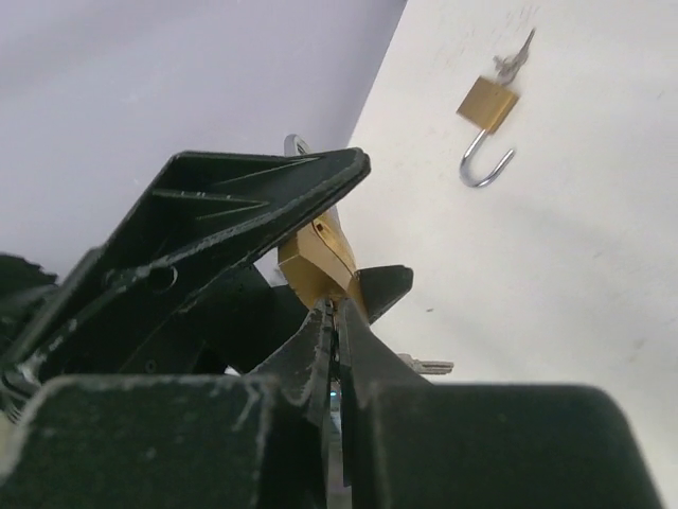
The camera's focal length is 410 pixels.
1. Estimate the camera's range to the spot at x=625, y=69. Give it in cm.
Close to 37.7 centimetres.
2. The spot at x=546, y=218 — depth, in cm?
Close to 41.2 centimetres.
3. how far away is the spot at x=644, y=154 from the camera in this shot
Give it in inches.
Close to 13.8 inches.
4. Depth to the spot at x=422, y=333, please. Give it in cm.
Roughly 51.6 centimetres from the viewpoint.
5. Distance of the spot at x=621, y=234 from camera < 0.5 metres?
yes
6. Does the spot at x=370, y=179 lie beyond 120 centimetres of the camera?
no
